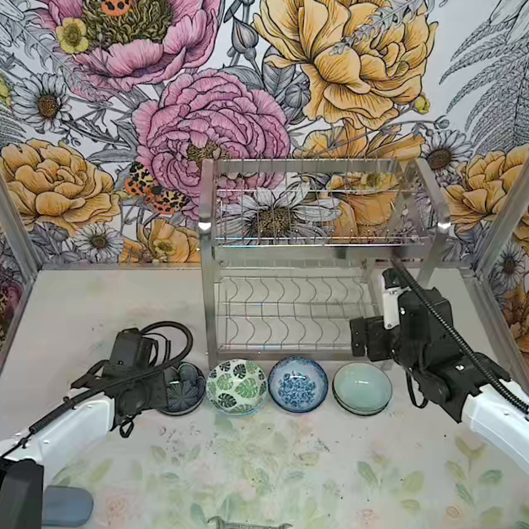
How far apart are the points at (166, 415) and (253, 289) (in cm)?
37.8
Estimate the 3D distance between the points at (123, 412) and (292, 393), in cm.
41.4
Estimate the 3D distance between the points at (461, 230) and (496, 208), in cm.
9.0
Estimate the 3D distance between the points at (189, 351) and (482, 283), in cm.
92.0
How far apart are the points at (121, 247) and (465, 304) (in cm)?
88.0
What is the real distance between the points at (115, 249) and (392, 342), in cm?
78.2
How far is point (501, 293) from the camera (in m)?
1.213
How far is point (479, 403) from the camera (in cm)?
54.4
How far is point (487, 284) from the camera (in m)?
1.274
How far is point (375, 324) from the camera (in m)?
0.739
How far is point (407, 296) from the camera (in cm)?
64.8
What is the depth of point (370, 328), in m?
0.740
